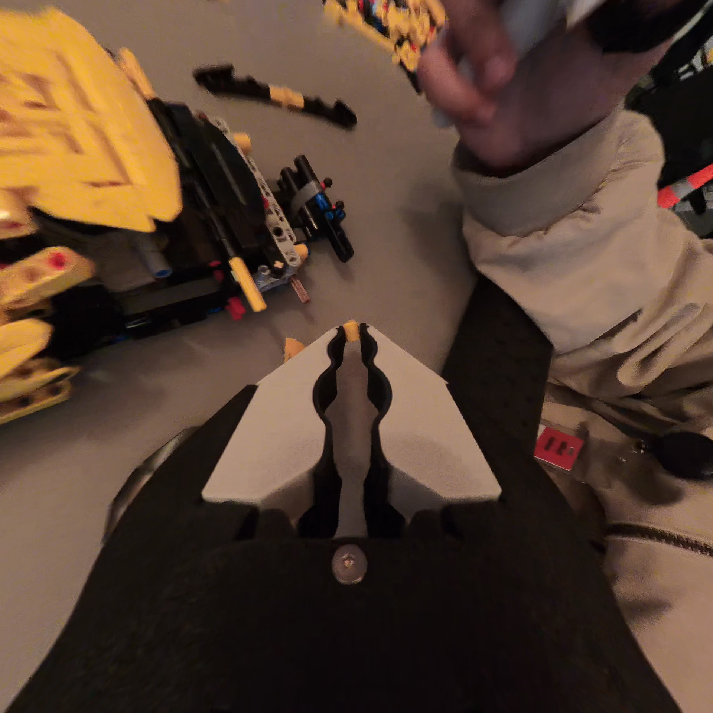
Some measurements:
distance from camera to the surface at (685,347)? 0.244m.
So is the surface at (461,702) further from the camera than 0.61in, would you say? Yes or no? Yes.
